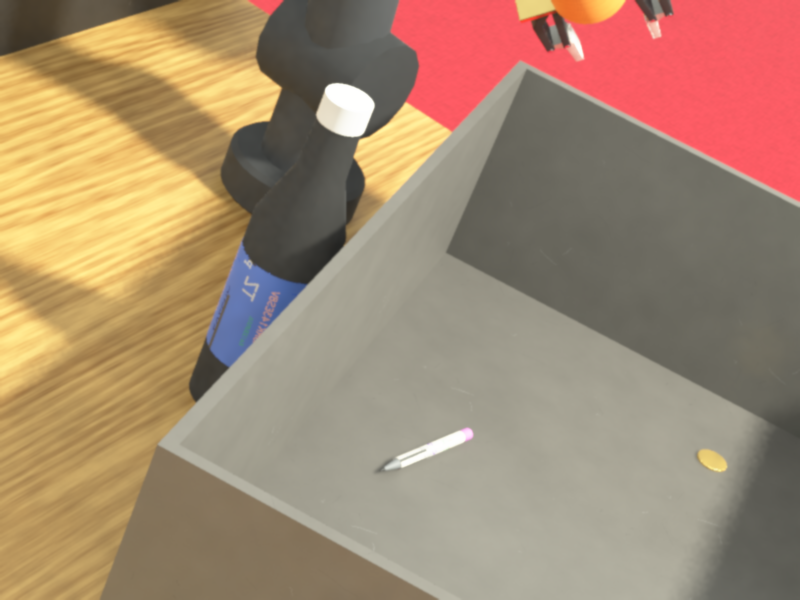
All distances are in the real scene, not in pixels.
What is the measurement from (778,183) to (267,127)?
2479mm

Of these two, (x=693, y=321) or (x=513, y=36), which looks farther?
(x=513, y=36)

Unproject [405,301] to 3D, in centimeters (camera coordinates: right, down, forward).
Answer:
(0.4, 0.1, 149.0)

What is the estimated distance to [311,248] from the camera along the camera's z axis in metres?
1.23

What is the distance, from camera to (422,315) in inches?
58.36

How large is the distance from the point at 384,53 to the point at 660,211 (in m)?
0.23

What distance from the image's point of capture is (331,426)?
1.33m

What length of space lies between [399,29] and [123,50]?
2207mm

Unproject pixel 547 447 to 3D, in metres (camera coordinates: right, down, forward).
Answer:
(0.101, 0.101, 1.401)

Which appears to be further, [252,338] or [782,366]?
[782,366]

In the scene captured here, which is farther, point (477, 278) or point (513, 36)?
point (513, 36)

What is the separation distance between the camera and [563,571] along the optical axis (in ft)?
4.25

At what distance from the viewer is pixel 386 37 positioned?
146.4 cm

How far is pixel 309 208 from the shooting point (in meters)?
1.23

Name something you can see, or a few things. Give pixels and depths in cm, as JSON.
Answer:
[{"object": "coin", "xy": [711, 460], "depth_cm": 145.7}, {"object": "pen", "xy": [429, 450], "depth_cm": 133.7}]

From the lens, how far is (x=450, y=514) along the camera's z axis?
4.269 ft

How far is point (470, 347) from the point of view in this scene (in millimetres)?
1470

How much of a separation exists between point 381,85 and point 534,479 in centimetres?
31.3
